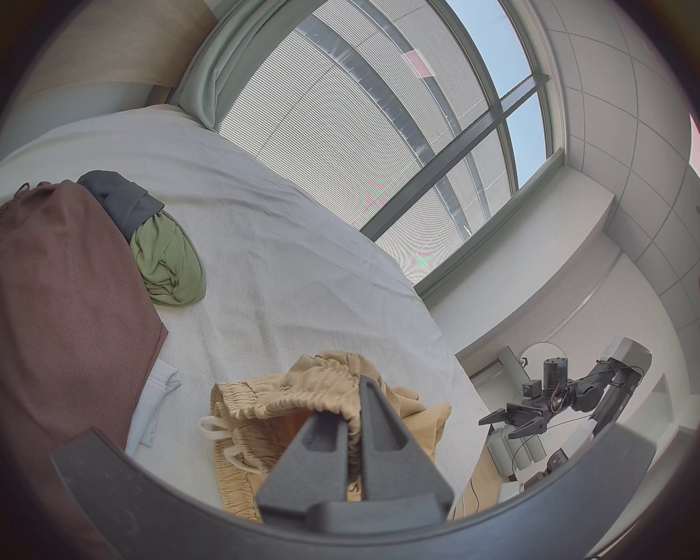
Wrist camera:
What's farther from the viewpoint: pixel (425, 202) or pixel (424, 300)? -> Pixel (424, 300).
How far apart are pixel (485, 237) and pixel (335, 131) in real space, point to point? I need it in m. -> 1.78 meters.
Of pixel (207, 350) and pixel (335, 131), is the latter farther from the camera? -> Yes.
Tell me how far into the scene pixel (485, 237) sits, measured from the camera. I need it in m. -> 1.74 meters.
Work out how far pixel (479, 240) is from the camera's viewpoint. I need it in m. -> 1.75 meters.
What distance separates pixel (490, 265) from the camera? I need it in m. -> 1.74 meters.
